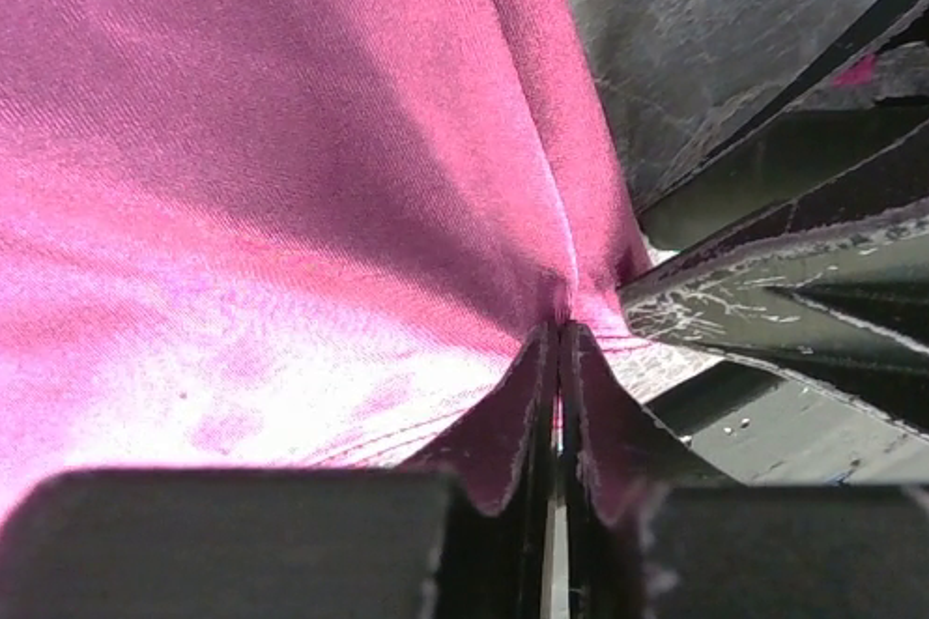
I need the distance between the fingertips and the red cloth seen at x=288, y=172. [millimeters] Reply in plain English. Distance from the claw tips to the red cloth is estimated at 61 mm.
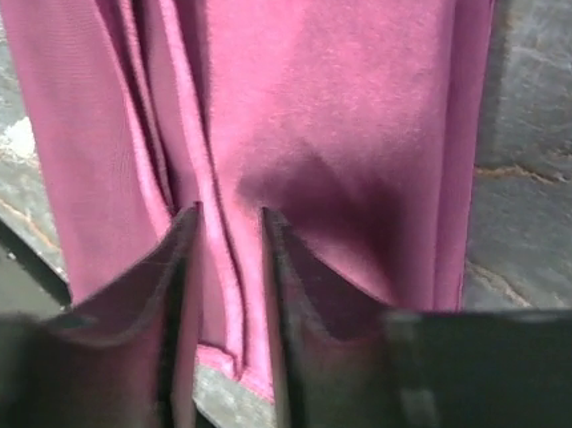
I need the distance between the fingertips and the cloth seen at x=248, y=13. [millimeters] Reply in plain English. Distance from the claw tips to the cloth is estimated at 58 mm.
